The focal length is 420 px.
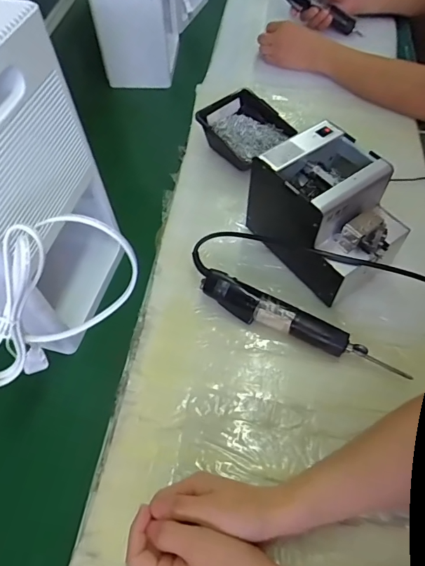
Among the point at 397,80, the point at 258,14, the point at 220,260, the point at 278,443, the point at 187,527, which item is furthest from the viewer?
the point at 258,14

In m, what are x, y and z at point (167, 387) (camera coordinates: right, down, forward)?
(-0.055, 0.128, 0.513)

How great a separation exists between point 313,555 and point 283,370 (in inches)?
7.64

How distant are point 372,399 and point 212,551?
10.12 inches

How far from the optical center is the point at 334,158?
0.58m

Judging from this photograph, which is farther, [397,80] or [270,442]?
[397,80]

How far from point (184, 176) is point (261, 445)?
0.44 meters

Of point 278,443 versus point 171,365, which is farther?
point 171,365

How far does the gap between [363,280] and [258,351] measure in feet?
0.58

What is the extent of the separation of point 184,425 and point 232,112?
0.54m

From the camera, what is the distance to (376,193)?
0.53m

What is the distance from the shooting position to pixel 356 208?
1.698ft

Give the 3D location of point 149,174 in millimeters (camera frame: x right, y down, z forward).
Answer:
(-148, -255, 981)

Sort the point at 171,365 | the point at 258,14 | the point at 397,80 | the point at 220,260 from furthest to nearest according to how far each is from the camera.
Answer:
the point at 258,14 > the point at 397,80 > the point at 220,260 > the point at 171,365

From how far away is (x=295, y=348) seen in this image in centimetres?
53.8

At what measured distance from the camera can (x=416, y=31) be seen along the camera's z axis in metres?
1.01

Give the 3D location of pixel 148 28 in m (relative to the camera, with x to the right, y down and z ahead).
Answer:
(-0.124, -0.492, 0.811)

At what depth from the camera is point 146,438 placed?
478 mm

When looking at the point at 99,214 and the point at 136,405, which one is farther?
the point at 99,214

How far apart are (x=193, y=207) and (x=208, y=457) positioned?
38.3 centimetres

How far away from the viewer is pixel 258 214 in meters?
0.60

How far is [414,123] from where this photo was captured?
0.77 m

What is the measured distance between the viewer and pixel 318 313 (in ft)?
1.86
